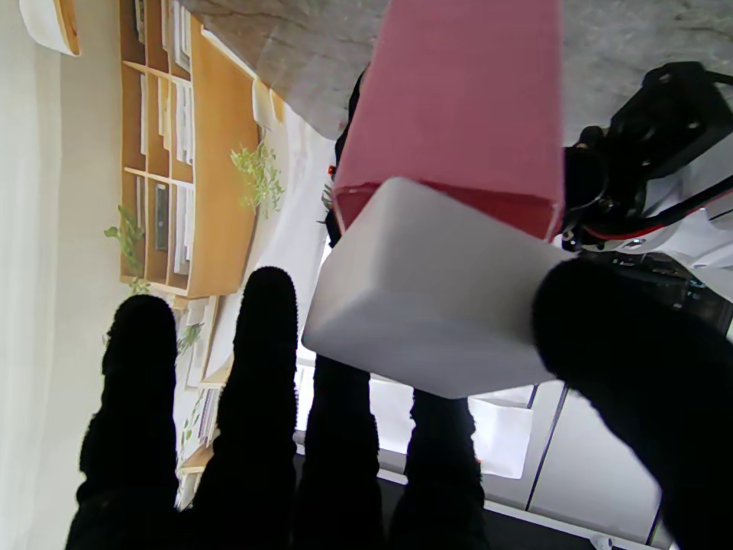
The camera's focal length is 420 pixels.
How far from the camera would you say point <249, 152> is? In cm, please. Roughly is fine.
63 cm
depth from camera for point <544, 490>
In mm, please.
3911 mm
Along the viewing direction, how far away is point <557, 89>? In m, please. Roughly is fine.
0.12 m
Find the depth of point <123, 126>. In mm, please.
402 mm
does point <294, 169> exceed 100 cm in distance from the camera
No
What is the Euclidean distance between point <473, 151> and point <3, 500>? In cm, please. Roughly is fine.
41 cm
